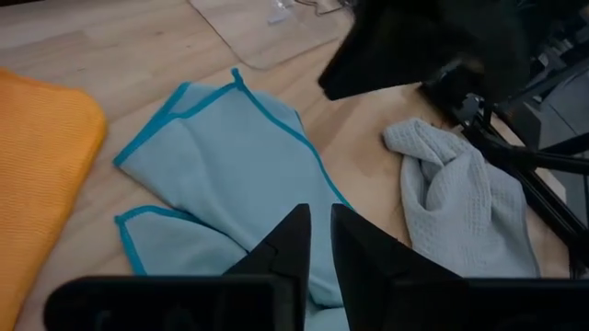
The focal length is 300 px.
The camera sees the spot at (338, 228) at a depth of 9.2 cm.
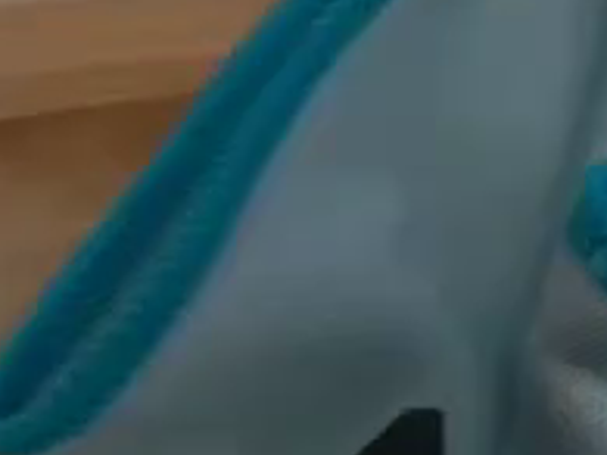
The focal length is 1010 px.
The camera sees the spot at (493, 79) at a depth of 13.3 cm.
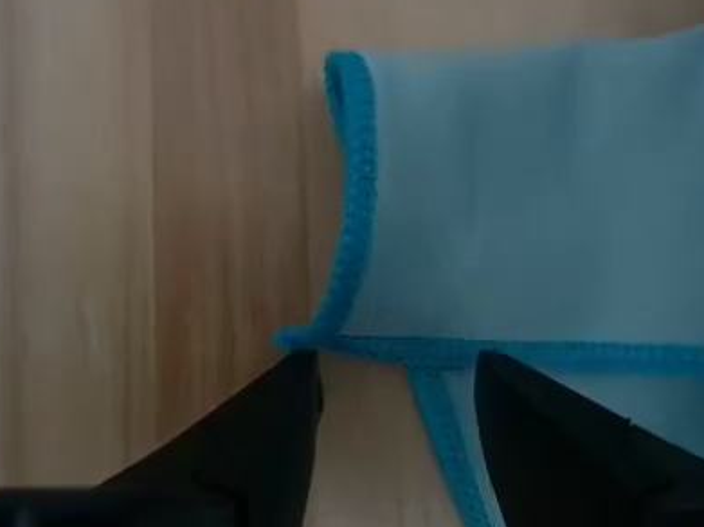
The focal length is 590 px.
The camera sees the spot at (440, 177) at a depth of 11.1 cm.
